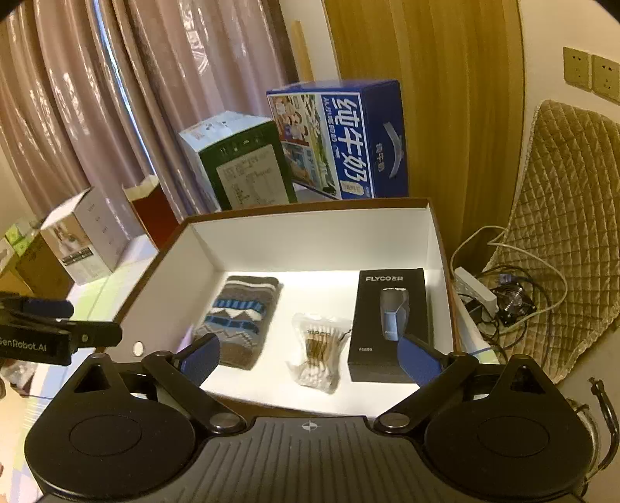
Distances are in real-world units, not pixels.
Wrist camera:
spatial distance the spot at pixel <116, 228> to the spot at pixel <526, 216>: 104 cm
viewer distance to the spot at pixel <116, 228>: 60 cm
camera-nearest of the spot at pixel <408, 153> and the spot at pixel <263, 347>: The spot at pixel <263, 347>
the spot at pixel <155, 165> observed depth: 124 cm
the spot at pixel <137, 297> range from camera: 31 cm
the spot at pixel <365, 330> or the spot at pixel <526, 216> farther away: The spot at pixel <526, 216>
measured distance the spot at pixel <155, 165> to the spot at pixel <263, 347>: 130 cm
